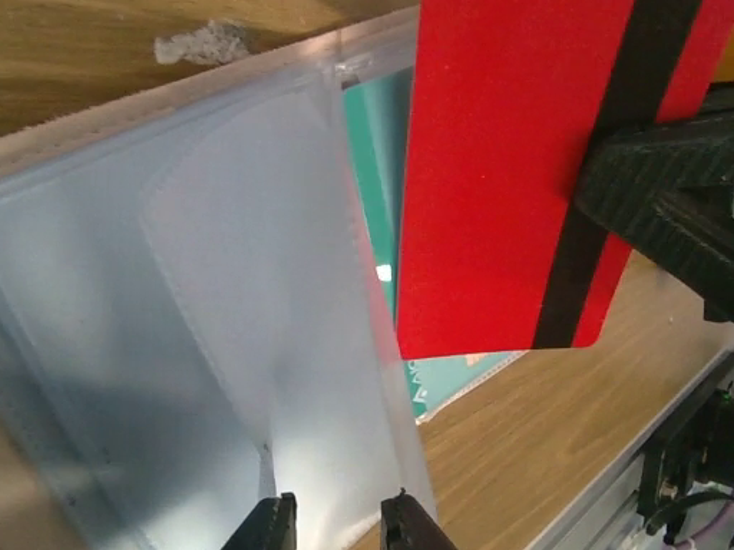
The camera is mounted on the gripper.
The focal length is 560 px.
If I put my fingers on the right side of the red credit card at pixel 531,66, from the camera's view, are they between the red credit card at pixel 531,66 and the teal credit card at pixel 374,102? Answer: no
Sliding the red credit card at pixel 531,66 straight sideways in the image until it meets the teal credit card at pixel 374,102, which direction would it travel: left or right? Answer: left
